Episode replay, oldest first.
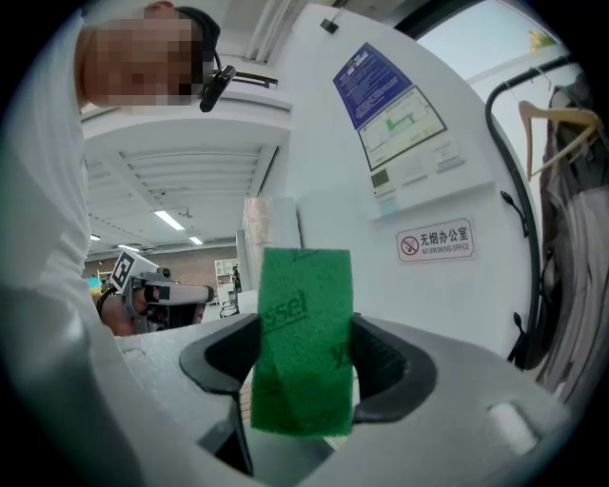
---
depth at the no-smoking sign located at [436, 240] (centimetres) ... 35.9
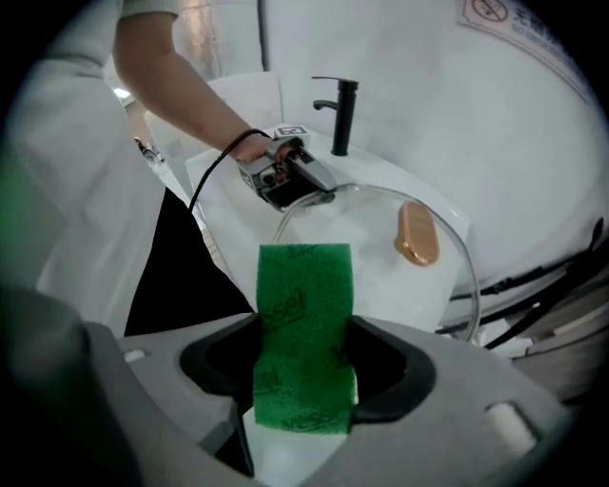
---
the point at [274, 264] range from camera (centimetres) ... 9.3
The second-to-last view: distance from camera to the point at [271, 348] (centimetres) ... 9.2
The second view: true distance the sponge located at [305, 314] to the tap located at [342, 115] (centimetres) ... 39.0
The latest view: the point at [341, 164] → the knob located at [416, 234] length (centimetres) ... 28.0
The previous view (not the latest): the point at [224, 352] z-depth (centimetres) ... 6.1
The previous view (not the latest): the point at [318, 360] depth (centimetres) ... 8.9
